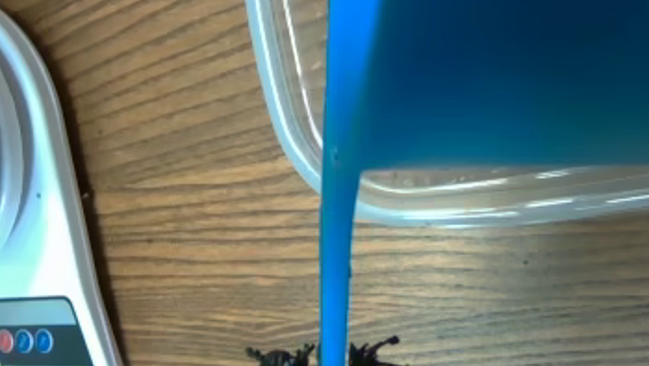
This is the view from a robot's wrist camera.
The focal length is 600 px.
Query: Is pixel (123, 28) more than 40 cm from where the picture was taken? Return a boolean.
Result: false
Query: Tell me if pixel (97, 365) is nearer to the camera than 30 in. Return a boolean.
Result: true
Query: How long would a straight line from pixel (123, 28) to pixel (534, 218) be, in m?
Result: 0.208 m
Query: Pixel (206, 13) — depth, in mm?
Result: 261 mm
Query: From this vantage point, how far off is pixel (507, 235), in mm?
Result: 228 mm
